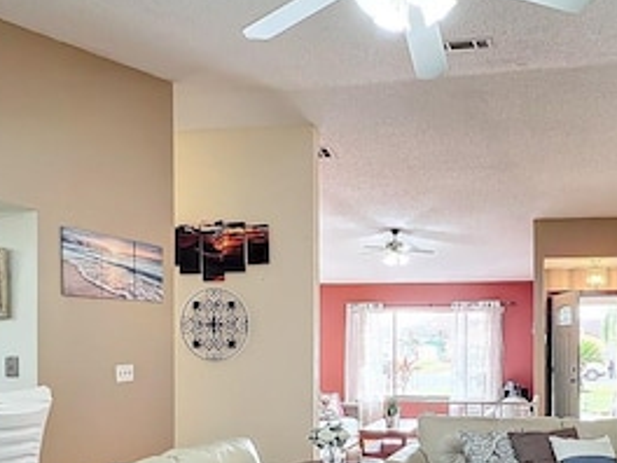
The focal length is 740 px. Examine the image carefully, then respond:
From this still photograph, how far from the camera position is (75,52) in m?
4.28

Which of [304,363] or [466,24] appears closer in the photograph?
[466,24]

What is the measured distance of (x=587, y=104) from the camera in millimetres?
5074

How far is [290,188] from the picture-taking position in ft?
18.0

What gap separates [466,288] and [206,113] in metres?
6.64

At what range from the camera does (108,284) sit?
436 centimetres

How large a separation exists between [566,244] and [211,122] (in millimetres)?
4083

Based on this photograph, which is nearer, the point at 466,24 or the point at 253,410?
the point at 466,24

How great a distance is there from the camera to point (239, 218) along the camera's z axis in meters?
5.58

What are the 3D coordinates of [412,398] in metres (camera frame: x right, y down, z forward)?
(1.60, 2.57, 11.06)

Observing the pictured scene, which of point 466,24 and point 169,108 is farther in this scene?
point 169,108

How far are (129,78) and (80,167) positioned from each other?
65cm

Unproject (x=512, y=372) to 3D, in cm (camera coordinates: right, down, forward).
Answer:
(310, 213, 1070)

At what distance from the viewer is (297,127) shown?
554cm

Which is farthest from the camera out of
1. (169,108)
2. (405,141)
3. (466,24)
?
(405,141)

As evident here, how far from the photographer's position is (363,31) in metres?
3.90

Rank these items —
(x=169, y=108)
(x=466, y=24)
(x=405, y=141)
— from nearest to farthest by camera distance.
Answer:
(x=466, y=24), (x=169, y=108), (x=405, y=141)

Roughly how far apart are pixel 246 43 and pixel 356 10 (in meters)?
0.67

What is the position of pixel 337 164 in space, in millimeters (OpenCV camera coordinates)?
(281, -526, 6331)

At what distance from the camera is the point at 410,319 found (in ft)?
37.2

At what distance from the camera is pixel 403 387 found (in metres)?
11.2

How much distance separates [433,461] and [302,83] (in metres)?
2.38

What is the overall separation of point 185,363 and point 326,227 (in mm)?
3172
